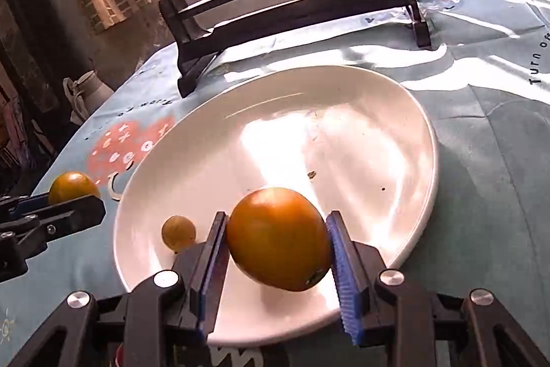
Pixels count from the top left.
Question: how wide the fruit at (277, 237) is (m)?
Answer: approx. 0.036 metres

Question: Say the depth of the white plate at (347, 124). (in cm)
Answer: approx. 25.4 centimetres

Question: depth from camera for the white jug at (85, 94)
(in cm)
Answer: approx. 91.0 centimetres

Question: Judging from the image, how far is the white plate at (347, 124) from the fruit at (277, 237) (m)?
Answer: approx. 0.171 metres

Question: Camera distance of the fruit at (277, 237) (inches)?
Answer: approx. 3.9 inches

